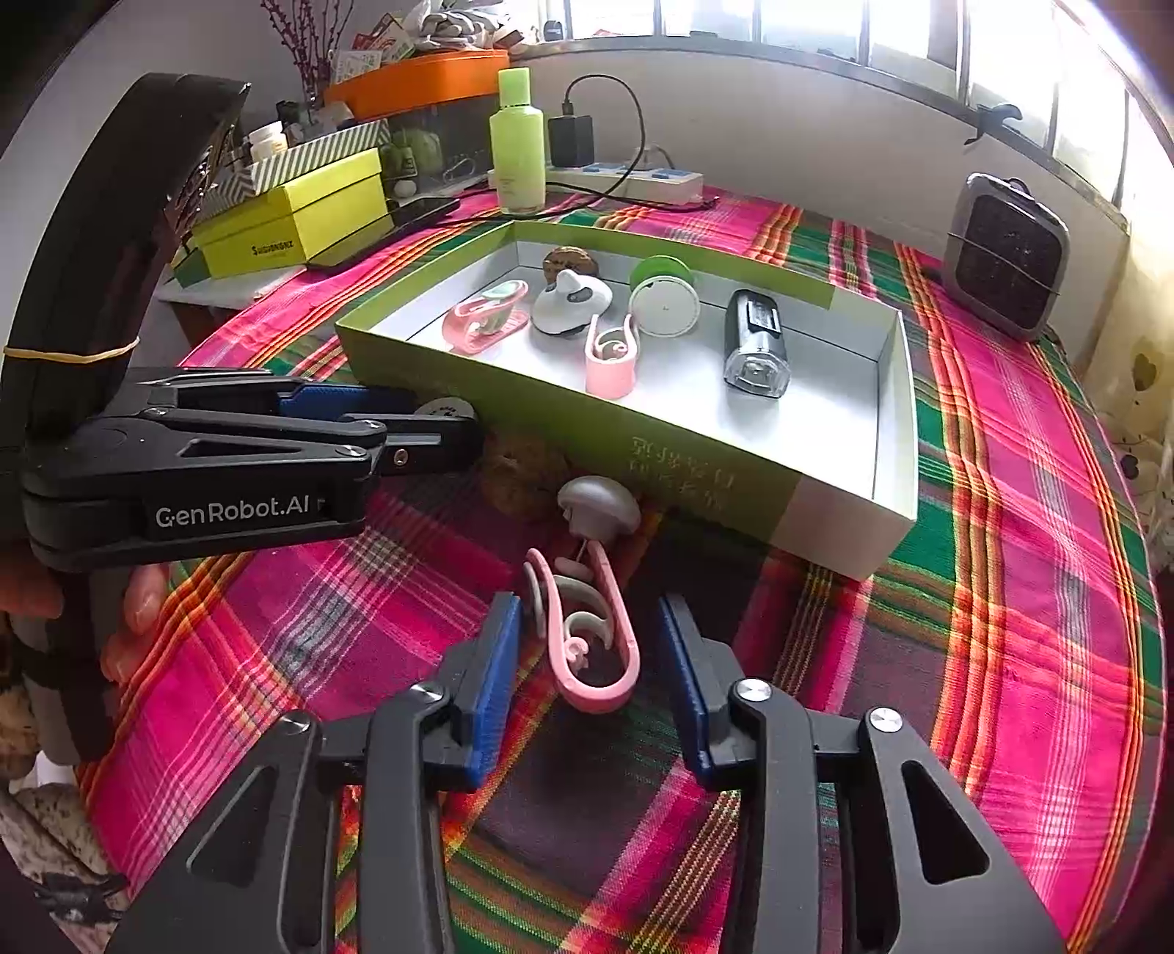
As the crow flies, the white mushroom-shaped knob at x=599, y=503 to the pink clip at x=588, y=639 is 3.8 cm.
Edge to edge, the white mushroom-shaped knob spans 2.0 cm.
